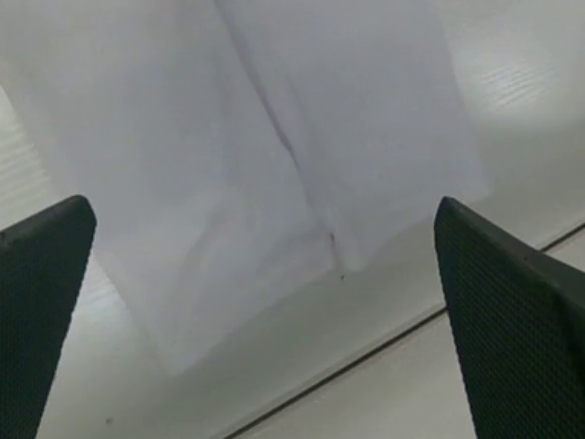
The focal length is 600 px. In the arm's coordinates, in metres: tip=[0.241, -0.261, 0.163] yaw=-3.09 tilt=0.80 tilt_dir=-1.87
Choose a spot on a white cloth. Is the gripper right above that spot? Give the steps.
White cloth: at (214, 43)
Spot straight below the gripper: (169, 131)
Gap right in the picture ≈ 0.022 m
Gap up in the picture ≈ 0.043 m
Picture right, in the arm's axes = (cos(yaw), sin(yaw)) = (cos(-3.09), sin(-3.09)) = (-0.999, -0.052)
Picture up, in the arm's axes = (-sin(yaw), cos(yaw)) = (0.052, -0.999)
Move = gap right * picture right + gap up * picture up = 0.022 * (-0.999, -0.052) + 0.043 * (0.052, -0.999) = (-0.020, -0.044) m
Goal = tip + move = (0.241, -0.261) + (-0.020, -0.044) = (0.221, -0.305) m
Distance to move = sqrt((-0.020)^2 + (-0.044)^2) = 0.048 m
Lined up (within 0.02 m)? 0.048 >= 0.02, so no
